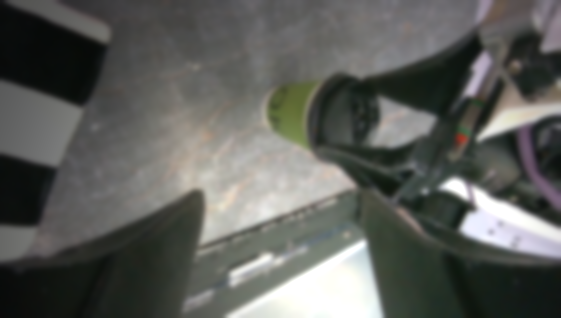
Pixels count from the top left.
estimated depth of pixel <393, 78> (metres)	0.261
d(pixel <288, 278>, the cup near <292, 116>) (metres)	0.286
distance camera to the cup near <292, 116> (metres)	0.288
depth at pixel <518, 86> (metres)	0.132
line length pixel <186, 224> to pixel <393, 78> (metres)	0.224
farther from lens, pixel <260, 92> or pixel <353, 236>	pixel <353, 236>
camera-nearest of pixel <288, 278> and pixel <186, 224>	pixel <186, 224>
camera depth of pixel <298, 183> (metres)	0.421
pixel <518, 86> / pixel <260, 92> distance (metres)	0.260
